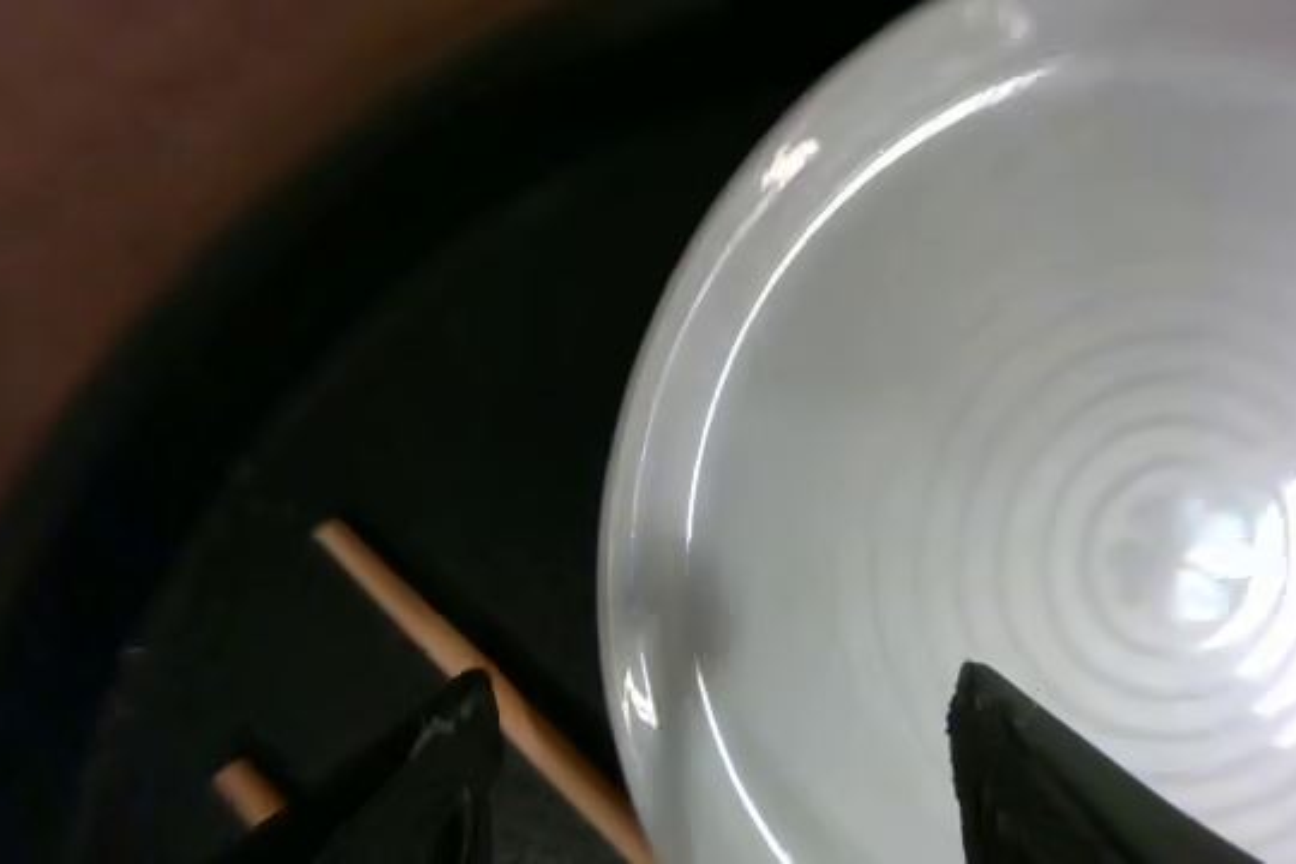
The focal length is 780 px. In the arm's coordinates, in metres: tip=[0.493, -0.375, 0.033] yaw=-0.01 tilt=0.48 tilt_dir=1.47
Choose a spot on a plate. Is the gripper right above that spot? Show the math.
Plate: pixel (1062, 406)
Where the gripper would land: (716, 651)
Offset right in the image ~ 0.057 m
Offset up in the image ~ 0.040 m
Image right, in the arm's axes = (cos(yaw), sin(yaw)) = (cos(-0.01), sin(-0.01)) = (1.000, -0.010)
Image up, in the arm's axes = (-sin(yaw), cos(yaw)) = (0.010, 1.000)
Move = offset right * image right + offset up * image up = 0.057 * (1.000, -0.010) + 0.040 * (0.010, 1.000) = (0.057, 0.039) m
Target = tip + move = (0.493, -0.375) + (0.057, 0.039) = (0.550, -0.336) m
Length of the move = sqrt(0.057**2 + 0.039**2) = 0.069 m
Lined up (within 0.02 m)? 0.069 >= 0.02, so no
